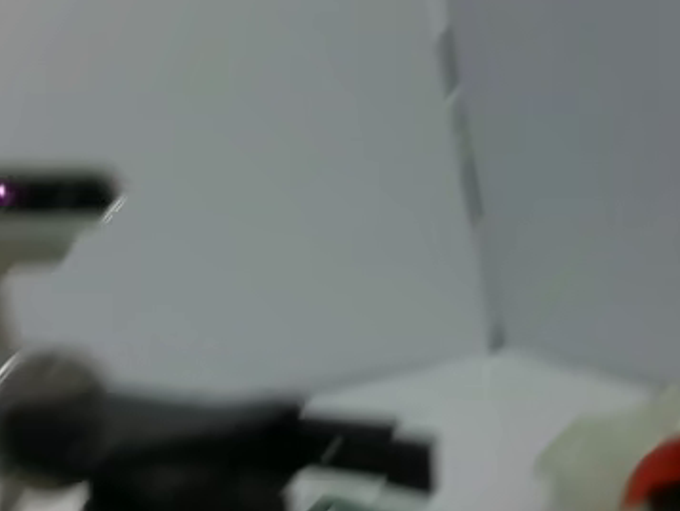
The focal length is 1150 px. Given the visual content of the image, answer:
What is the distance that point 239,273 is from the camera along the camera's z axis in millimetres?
929

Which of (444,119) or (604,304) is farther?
(444,119)

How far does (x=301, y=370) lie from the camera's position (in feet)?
3.133

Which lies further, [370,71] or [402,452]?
[370,71]

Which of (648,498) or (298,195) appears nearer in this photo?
(648,498)

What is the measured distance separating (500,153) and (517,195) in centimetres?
3.7

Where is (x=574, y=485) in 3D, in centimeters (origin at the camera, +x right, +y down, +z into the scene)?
(10.6, 10.3, 52.6)

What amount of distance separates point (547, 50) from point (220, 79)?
0.841 ft

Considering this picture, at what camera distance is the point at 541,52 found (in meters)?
0.854

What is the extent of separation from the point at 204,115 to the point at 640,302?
0.362 meters

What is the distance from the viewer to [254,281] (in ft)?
3.064

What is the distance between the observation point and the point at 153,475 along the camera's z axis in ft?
1.414

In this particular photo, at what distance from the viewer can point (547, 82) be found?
0.858 m

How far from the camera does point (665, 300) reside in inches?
31.32

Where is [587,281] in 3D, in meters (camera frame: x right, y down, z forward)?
(0.187, 0.019, 0.872)

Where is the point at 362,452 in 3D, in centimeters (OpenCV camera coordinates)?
(0.9, 7.9, 46.7)

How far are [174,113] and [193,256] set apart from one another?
0.114 metres

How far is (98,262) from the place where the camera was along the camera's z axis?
891 mm

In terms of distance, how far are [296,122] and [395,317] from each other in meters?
0.186

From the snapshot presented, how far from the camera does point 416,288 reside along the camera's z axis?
98.1 cm

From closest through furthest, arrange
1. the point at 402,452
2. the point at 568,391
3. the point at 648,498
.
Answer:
the point at 648,498 < the point at 402,452 < the point at 568,391

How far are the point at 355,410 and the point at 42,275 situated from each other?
25.9cm

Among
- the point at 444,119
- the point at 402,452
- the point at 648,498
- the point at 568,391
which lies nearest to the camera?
the point at 648,498
